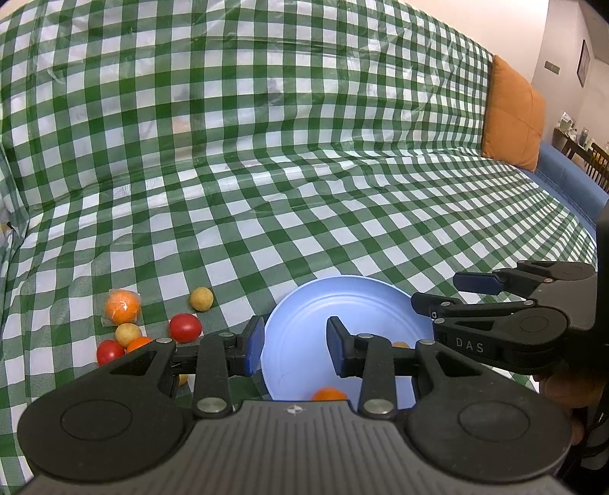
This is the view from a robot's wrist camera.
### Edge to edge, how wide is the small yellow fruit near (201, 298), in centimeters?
2.6 cm.

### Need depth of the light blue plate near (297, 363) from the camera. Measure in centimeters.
26.2 cm.

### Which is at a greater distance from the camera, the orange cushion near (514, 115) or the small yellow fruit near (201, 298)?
The orange cushion.

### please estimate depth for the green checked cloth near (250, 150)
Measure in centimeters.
53.5 cm.

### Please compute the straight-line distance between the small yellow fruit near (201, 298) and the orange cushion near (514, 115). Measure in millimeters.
1256 mm.

